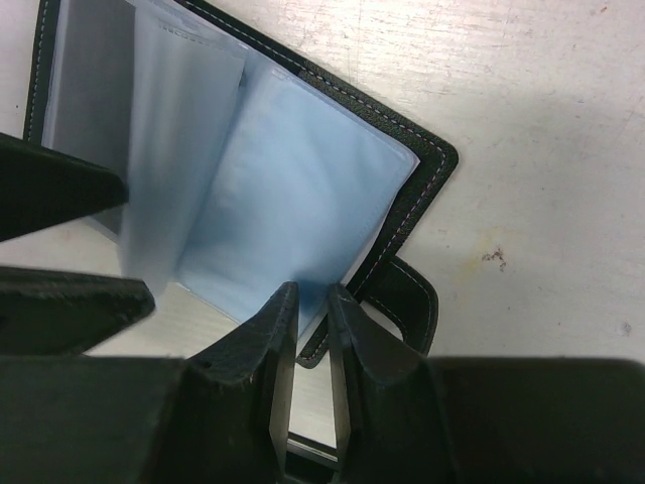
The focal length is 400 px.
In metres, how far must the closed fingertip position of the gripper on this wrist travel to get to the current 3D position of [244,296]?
0.03

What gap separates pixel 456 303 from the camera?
0.459 feet

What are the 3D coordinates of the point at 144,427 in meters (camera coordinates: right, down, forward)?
(-0.013, 0.014, 0.030)

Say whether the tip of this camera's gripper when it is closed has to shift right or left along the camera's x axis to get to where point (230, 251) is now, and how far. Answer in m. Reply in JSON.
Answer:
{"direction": "left", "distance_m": 0.032}

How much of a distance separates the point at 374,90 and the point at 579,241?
8.0cm

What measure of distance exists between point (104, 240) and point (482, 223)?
159mm

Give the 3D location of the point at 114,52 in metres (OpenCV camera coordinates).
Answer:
(-0.073, -0.067, 0.140)

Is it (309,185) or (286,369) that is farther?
(309,185)

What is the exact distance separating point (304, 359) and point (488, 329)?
0.234ft

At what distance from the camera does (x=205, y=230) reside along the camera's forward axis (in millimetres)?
156

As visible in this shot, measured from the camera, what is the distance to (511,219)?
12.6 cm

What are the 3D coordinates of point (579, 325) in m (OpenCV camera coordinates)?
(0.086, 0.028, 0.130)

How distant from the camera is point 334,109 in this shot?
0.408 ft

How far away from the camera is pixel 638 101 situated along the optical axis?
107 millimetres

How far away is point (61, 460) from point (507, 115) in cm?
12.7

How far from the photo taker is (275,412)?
75mm

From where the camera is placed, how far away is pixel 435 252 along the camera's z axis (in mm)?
136

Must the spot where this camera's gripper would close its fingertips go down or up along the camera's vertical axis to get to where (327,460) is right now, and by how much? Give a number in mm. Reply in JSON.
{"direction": "down", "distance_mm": 86}

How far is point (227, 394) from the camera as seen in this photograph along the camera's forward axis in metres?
0.04

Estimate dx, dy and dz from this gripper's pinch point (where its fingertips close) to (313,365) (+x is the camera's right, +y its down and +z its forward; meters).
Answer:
(0.000, 0.032, 0.013)

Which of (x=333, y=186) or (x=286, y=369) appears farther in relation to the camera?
(x=333, y=186)

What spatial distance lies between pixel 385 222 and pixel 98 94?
117 mm

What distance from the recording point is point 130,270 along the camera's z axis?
0.16 meters

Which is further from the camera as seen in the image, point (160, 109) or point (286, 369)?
point (160, 109)

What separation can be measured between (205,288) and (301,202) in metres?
0.06
